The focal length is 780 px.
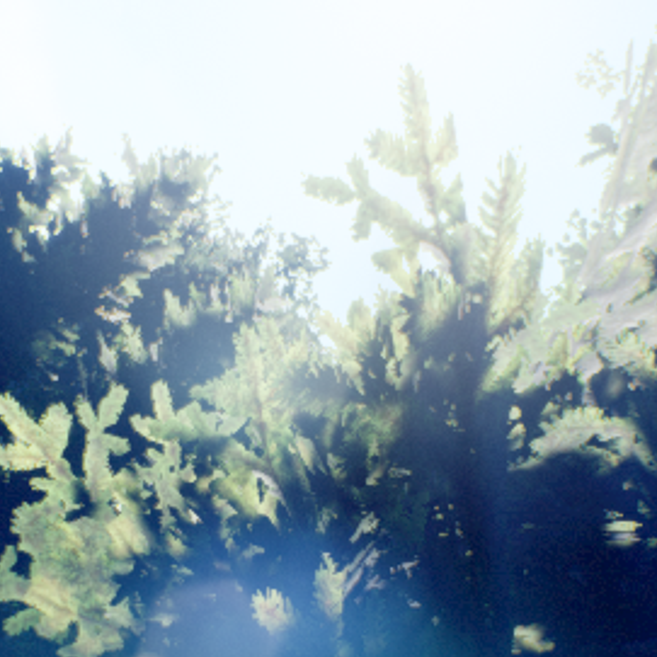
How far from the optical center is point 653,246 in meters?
5.83

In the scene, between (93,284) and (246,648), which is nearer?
(246,648)

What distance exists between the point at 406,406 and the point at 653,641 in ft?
5.58

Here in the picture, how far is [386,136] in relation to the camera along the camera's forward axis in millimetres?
6794

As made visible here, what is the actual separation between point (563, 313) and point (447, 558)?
1.74 metres

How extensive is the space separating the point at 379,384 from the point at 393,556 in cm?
93

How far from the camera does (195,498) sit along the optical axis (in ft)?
18.9

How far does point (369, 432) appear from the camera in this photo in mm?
3484

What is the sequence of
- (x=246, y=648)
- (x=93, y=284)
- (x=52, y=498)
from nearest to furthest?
(x=246, y=648), (x=52, y=498), (x=93, y=284)

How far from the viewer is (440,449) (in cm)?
379

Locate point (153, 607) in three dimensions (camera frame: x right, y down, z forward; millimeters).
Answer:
(-1486, 2368, 6149)

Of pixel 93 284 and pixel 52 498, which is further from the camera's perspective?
pixel 93 284

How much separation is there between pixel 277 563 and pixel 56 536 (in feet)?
5.78

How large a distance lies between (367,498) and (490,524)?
1094mm

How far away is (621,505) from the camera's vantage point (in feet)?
15.2

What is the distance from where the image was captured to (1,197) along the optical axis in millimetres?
25241

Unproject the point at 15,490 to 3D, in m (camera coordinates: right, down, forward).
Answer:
(-7.40, 3.84, 17.33)

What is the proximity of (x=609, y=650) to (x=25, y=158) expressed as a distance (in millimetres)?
24592

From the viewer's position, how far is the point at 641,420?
3786mm

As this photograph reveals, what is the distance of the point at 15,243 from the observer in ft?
77.1

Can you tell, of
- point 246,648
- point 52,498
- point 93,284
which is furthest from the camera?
point 93,284

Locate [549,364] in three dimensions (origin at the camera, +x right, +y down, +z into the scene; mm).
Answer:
(1706, 348, 6338)
